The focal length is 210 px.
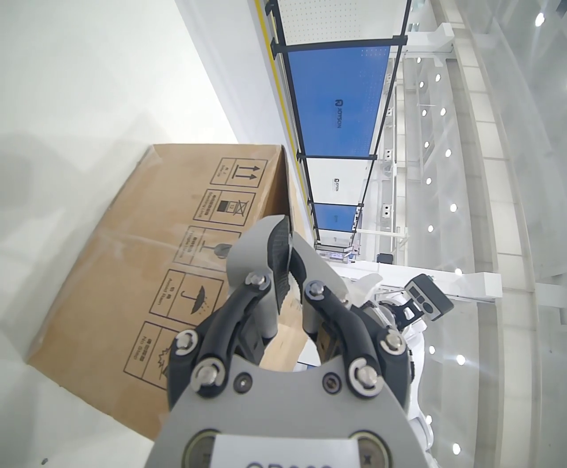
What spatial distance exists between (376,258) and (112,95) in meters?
8.126

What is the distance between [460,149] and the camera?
21.299 ft

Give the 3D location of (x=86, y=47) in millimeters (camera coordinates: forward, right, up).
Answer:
(161, -175, 161)

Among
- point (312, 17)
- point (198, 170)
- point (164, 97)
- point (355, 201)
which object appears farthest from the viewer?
point (355, 201)

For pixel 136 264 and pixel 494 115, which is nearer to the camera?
pixel 136 264

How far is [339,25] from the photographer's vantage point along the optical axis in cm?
167.5

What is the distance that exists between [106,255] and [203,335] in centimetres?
16.2

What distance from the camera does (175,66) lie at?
25.6 centimetres

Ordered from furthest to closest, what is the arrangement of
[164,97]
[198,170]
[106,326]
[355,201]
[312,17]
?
[355,201] → [312,17] → [164,97] → [198,170] → [106,326]

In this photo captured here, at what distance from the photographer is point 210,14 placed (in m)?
1.088

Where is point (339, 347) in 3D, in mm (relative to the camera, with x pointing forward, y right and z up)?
(77, 18, -42)

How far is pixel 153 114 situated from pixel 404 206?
837.0 centimetres

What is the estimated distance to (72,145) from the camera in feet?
0.548

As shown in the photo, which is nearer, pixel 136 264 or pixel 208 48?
pixel 136 264

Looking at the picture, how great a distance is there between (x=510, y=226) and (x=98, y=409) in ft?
26.910

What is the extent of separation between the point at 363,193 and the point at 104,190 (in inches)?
161.81

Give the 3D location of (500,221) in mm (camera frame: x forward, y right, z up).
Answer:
(5511, 5847, 346)

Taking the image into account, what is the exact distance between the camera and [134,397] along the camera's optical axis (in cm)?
12.1

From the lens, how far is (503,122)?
5.533 metres

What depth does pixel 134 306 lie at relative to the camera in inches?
5.87

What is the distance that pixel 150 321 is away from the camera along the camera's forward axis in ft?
0.466

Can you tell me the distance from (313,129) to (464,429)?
761.4cm

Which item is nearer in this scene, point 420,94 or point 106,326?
point 106,326
